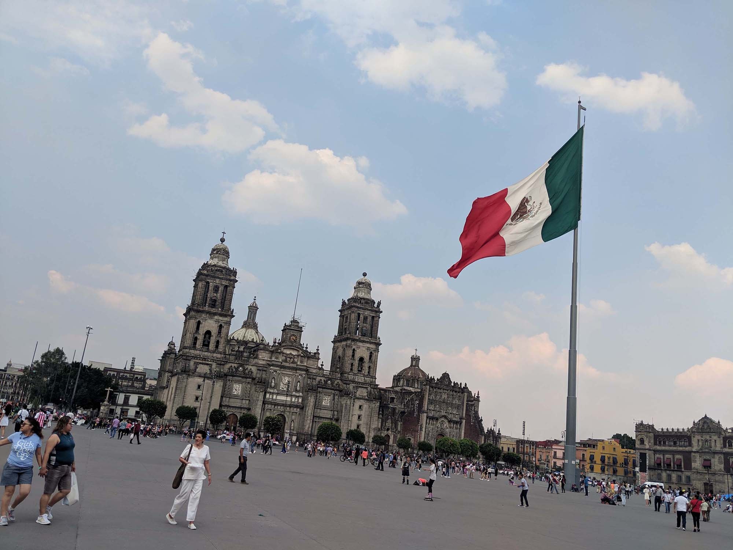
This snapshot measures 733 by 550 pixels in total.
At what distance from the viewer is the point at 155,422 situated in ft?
241

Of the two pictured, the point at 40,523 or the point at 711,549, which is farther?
the point at 711,549

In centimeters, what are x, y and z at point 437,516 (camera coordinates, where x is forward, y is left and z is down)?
(1446, -170, 584)

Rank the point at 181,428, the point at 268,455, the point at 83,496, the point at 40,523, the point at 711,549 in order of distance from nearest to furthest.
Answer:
the point at 40,523 < the point at 83,496 < the point at 711,549 < the point at 268,455 < the point at 181,428

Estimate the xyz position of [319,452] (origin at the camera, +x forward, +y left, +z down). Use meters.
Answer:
(56.19, 4.46, 16.63)

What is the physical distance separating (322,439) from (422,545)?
6592 cm

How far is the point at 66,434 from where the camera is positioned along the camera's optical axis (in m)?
8.86

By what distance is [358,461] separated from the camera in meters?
47.8

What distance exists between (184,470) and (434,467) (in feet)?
42.2

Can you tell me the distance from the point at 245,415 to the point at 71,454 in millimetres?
66532

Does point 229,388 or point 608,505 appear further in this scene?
point 229,388

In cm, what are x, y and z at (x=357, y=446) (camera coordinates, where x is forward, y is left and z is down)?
(5059, 73, 1445)

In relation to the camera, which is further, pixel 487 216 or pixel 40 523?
pixel 487 216

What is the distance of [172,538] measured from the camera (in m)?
8.16

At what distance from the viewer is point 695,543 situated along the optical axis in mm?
14422

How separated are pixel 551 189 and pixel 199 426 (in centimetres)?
6701

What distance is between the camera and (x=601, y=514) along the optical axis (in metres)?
19.8

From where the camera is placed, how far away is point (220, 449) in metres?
39.9

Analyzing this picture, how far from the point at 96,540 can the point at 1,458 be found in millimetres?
10504

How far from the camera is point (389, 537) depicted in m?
10.2

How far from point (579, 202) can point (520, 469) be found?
59.8 meters

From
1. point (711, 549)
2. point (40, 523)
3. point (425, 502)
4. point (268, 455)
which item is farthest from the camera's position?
point (268, 455)

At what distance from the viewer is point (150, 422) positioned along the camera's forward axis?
248 feet
